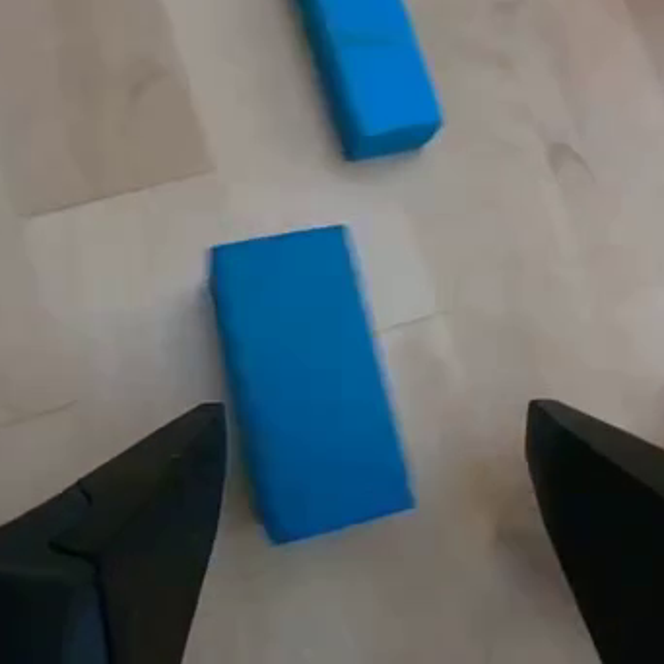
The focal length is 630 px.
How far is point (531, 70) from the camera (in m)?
0.187
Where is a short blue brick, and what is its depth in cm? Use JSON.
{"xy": [309, 377], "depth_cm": 12.8}
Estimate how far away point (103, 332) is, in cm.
14.9
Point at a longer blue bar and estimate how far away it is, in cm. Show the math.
Pixel: (358, 53)
Endpoints: (315, 69), (416, 37)
Span in the image = sqrt((416 - 315)^2 + (69 - 37)^2) = 106 px
Actual span ≈ 2.8 cm
Distance = focal length * actual span / span in the image = 630 * 2.8 / 106 = 16.6 cm
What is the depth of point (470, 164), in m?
0.177
